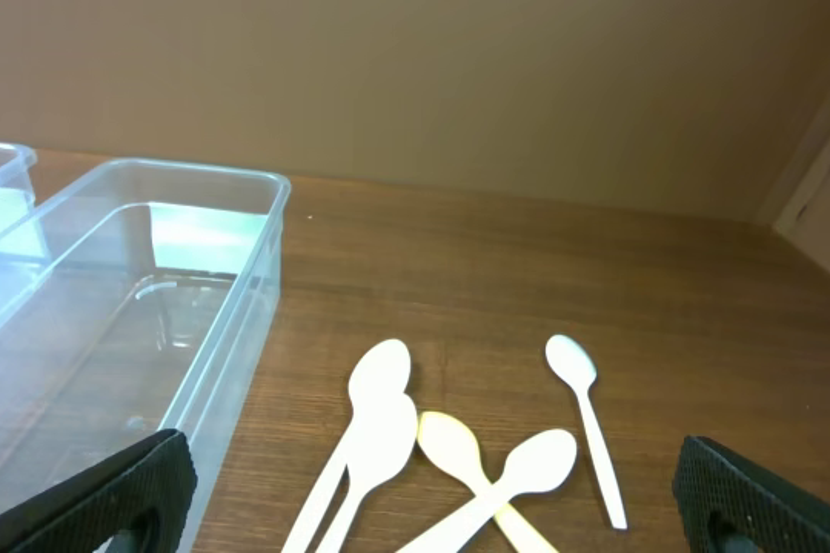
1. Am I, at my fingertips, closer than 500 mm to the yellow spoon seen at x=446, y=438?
Yes
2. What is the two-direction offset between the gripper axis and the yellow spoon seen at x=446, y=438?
Right: 7 mm, then down: 147 mm
